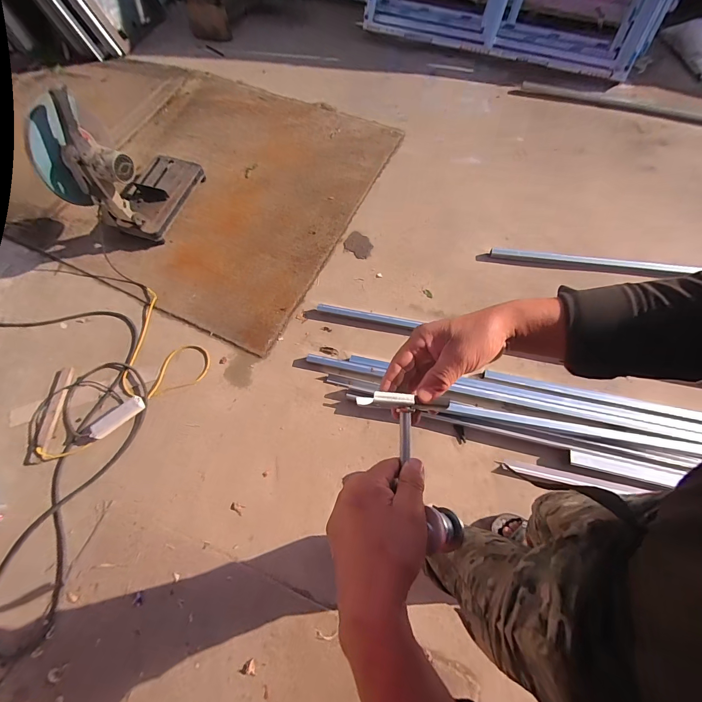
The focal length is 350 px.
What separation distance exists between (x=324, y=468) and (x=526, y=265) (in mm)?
1184

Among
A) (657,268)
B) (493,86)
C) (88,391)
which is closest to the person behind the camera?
(88,391)

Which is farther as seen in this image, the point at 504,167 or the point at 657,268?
the point at 504,167

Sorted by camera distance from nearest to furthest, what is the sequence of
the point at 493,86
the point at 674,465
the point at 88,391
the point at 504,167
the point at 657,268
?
the point at 674,465 < the point at 88,391 < the point at 657,268 < the point at 504,167 < the point at 493,86

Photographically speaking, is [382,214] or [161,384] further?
[382,214]

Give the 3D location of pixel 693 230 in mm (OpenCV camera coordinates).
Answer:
(1549, -546, 1564)

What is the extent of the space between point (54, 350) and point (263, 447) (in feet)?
3.062

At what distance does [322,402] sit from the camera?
1276mm

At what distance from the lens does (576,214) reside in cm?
157.7

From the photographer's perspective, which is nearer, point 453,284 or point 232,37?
point 453,284

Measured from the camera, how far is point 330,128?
1881mm

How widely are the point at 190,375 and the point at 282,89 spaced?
1.801 meters

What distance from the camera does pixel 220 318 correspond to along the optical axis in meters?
1.416

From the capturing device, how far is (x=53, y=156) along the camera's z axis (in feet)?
4.018

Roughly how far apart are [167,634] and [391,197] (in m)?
1.856

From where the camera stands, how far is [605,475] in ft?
3.728

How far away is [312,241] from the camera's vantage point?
159.2cm

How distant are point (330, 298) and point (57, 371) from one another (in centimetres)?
108.4

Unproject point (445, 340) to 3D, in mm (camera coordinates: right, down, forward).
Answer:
(93, -11, 340)

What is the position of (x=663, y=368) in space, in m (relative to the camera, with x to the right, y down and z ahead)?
(0.308, 0.017, 0.341)

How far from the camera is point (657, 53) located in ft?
6.018

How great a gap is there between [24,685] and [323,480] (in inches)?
37.22

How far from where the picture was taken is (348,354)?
1348 mm
